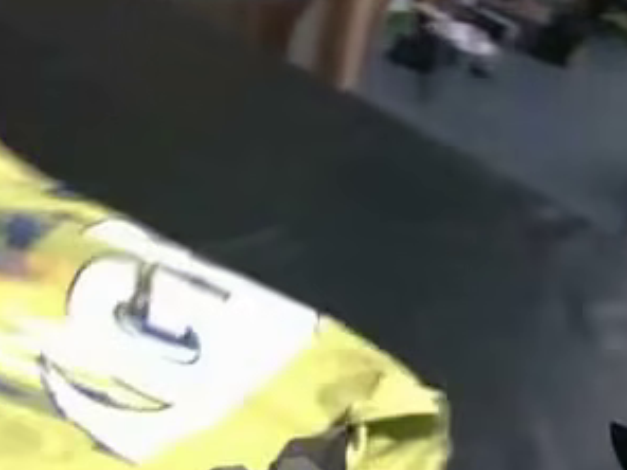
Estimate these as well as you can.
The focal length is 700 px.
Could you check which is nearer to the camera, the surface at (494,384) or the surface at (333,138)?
surface at (494,384)
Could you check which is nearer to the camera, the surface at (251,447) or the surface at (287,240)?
surface at (251,447)
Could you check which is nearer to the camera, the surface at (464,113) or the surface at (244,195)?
surface at (244,195)
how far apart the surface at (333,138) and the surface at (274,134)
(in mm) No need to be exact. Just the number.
41
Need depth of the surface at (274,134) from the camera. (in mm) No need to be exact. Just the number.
477
